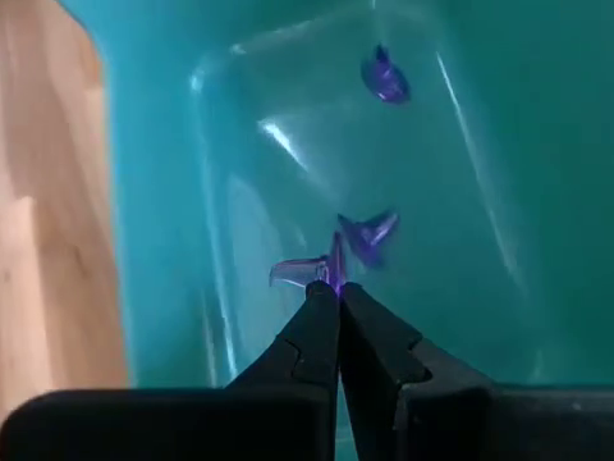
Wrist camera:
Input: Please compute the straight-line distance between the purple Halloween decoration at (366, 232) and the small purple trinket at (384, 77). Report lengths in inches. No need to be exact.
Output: About 3 inches
